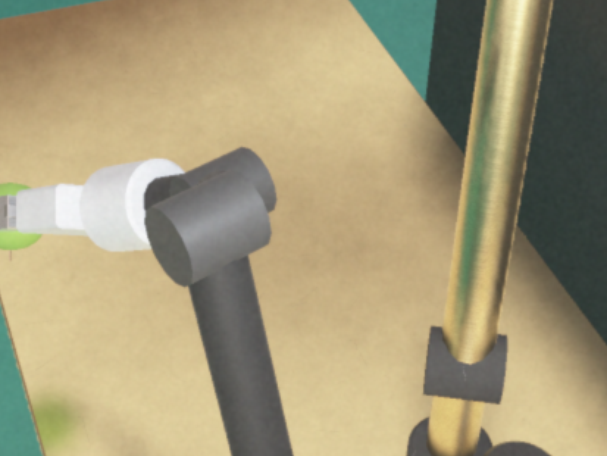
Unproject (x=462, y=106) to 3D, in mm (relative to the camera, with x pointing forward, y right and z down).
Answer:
(1896, 247, -189)

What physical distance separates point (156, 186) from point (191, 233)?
0.215 meters

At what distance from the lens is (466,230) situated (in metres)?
0.927

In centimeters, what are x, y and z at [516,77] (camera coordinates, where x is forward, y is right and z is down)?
(85.1, 14.9, -10.5)

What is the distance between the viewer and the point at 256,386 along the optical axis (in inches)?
31.62

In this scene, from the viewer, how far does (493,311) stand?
962mm

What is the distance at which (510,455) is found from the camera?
974mm

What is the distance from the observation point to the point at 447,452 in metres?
1.060

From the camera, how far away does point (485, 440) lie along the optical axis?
109.2cm

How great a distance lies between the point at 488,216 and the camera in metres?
0.912

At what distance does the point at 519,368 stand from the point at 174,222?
56.8 cm

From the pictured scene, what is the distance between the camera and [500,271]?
942 mm

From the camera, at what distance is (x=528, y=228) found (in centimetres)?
178.1

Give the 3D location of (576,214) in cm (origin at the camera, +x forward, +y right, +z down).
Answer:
(163.6, 36.7, -1.9)

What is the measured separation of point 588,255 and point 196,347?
2.135 feet
